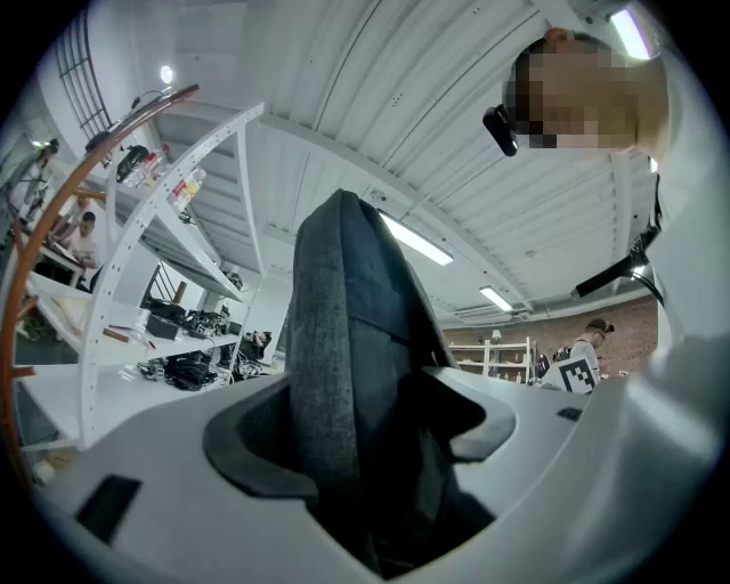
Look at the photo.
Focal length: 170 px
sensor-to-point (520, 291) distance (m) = 2.74
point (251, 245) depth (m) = 1.33
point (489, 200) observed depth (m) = 1.50
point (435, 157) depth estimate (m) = 1.28
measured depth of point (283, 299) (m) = 4.51
